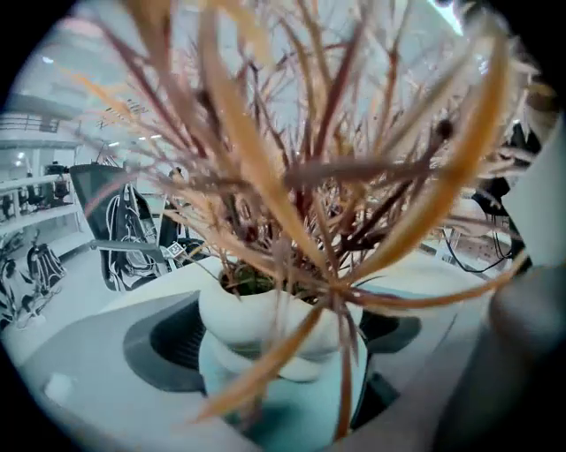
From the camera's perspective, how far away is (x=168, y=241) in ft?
1.745
